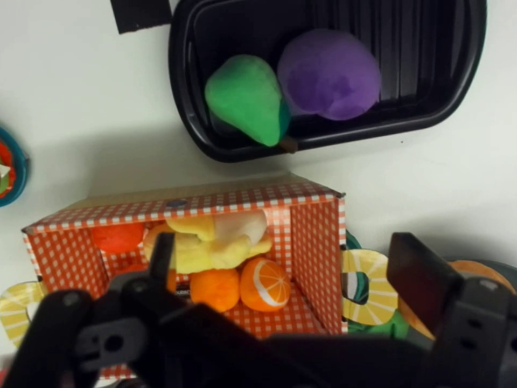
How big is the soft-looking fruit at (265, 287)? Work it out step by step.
True size ≈ 5.4 cm
Opposite edges: (265, 258), (265, 311)
Size in the image = 311 - 258 = 53 px
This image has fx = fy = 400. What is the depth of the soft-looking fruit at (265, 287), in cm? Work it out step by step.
Depth = focal length · true size / size in the image = 400 · 5.4 / 53 = 40.8 cm
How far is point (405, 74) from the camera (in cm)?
36.0
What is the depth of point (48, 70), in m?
0.374
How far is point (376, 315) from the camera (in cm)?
34.0
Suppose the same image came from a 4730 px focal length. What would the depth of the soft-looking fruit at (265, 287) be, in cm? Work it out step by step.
Depth = focal length · true size / size in the image = 4730 · 5.4 / 53 = 481.9 cm
